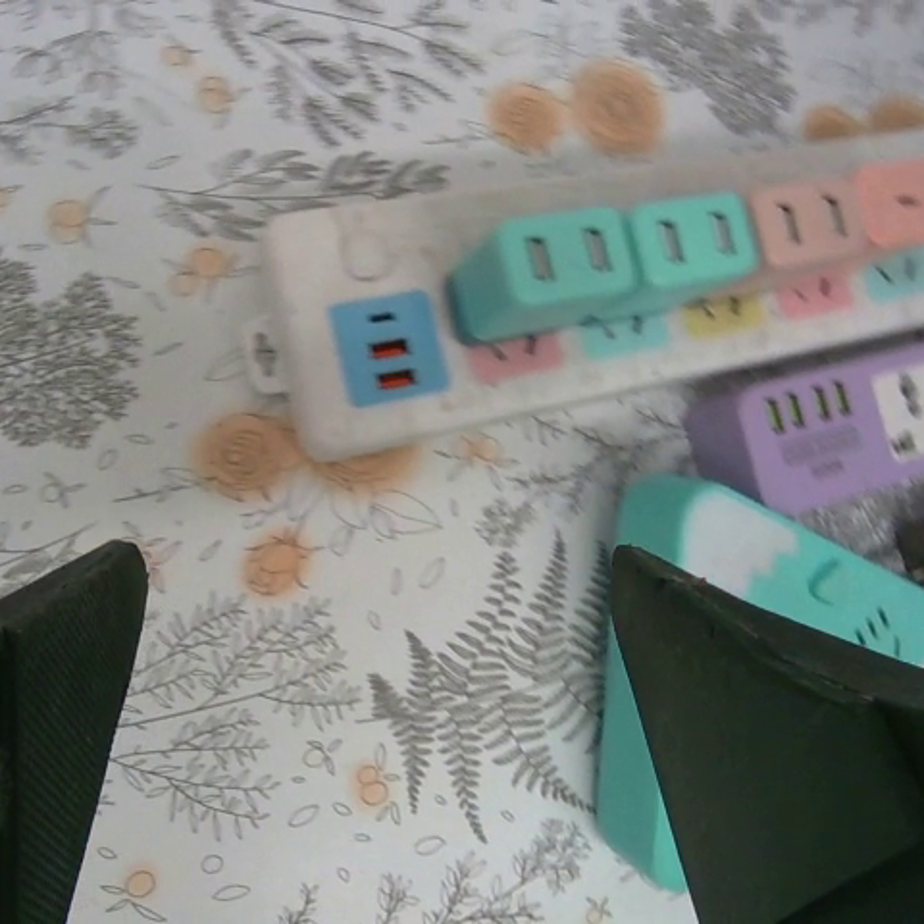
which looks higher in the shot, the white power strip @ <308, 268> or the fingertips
The white power strip @ <308, 268>
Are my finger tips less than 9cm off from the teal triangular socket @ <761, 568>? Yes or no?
No
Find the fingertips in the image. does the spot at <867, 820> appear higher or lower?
Lower
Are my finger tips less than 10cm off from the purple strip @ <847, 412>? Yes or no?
No
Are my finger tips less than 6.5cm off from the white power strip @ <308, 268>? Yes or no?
No
